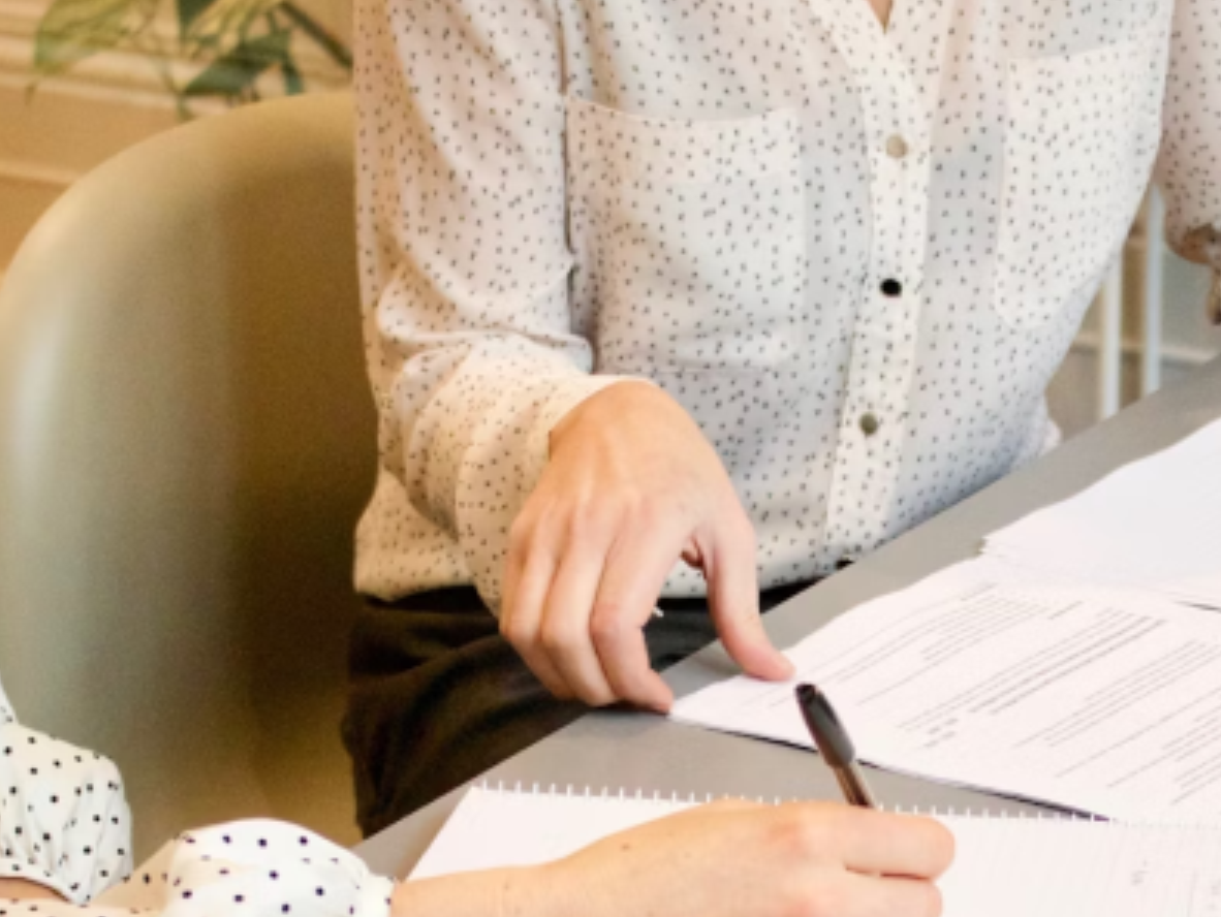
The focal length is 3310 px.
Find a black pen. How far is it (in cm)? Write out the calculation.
Pixel: (835, 745)
Edges: (804, 686), (866, 807)
Apparent size = √((866 − 804)² + (807 − 686)²) = 136 px
Physical size ≈ 3.9 cm
Depth = focal length × physical size / apparent size = 3310 × 3.9 / 136 = 94.9 cm
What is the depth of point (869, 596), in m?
1.192
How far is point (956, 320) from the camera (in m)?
1.415
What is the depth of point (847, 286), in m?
1.381
